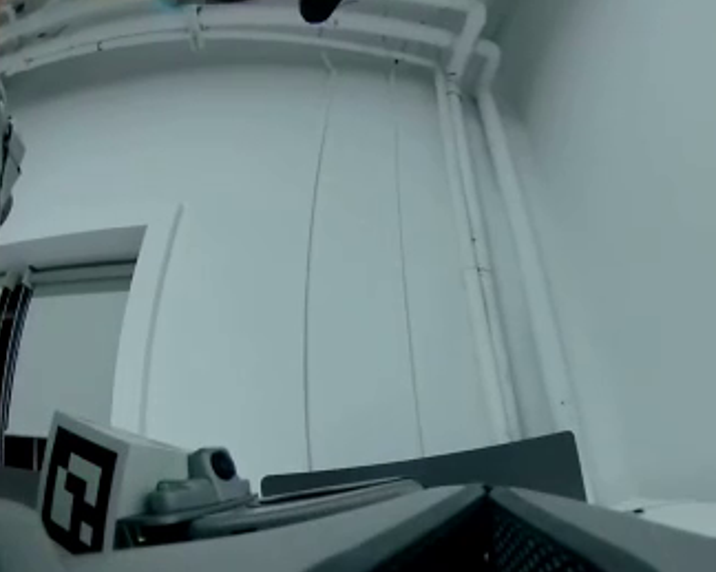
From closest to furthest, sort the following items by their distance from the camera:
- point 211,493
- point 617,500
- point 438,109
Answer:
point 211,493 < point 617,500 < point 438,109

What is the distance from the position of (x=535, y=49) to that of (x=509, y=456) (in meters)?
1.912

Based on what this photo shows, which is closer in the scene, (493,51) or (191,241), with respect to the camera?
(191,241)

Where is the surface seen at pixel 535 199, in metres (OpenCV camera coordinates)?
(0.721, -0.389, 1.267)

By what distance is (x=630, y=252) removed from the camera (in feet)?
2.613

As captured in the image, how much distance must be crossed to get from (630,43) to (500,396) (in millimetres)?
1278

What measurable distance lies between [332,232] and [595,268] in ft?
3.026

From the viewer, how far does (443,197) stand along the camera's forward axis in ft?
4.132

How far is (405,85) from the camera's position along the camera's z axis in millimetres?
1613

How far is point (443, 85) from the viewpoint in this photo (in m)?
1.505

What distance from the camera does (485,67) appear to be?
149.5 centimetres

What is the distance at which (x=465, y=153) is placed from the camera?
4.215ft

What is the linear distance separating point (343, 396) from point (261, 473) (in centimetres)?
29.6

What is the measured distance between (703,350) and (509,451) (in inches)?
22.78

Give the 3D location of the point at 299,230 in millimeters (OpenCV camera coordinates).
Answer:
(-196, -182, 1170)

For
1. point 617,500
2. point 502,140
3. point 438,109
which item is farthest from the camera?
point 438,109

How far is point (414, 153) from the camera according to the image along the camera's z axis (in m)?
1.370

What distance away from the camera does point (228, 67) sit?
1.640 meters

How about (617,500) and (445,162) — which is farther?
(445,162)

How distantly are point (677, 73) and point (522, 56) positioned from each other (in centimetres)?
116.8

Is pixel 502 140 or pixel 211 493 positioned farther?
pixel 502 140

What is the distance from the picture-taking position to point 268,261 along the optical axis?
111.6cm

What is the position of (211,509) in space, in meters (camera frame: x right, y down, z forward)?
(-0.081, 0.105, 0.152)
